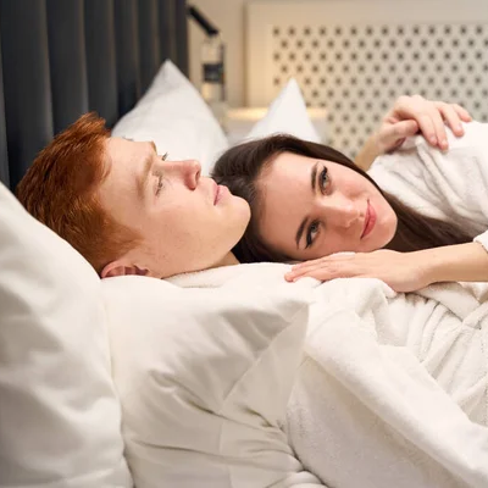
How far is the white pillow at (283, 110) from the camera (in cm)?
210.2
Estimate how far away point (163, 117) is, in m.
1.974
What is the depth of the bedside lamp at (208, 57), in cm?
273.8
